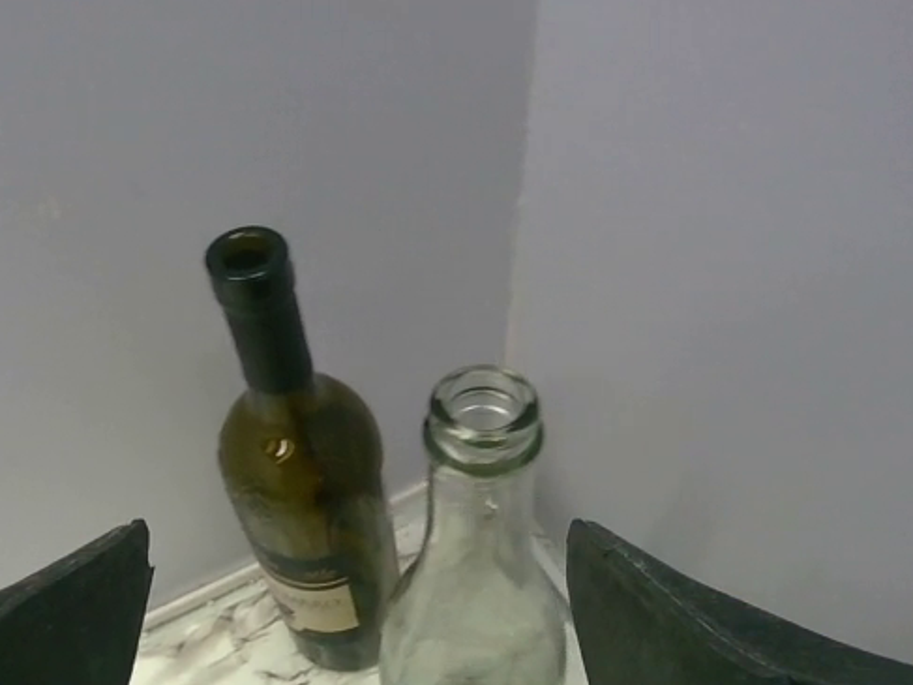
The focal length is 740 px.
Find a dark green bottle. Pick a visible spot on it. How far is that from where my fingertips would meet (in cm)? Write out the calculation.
Where the fingertips would meet: pixel (355, 543), depth: about 14.9 cm
Dark green bottle: pixel (300, 498), depth: about 31.9 cm
Ahead = object depth - fingertip depth = 31.9 - 14.9 = 17.0 cm
Right of the fingertips: about -3.0 cm
Down from the fingertips: about 0.3 cm
Total distance = sqrt(ahead^2 + right^2 + down^2) = sqrt(17.0^2 + (-3.0)^2 + 0.3^2) = 17.3 cm
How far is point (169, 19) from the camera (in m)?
0.262
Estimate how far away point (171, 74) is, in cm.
27.5
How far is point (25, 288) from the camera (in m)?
0.307
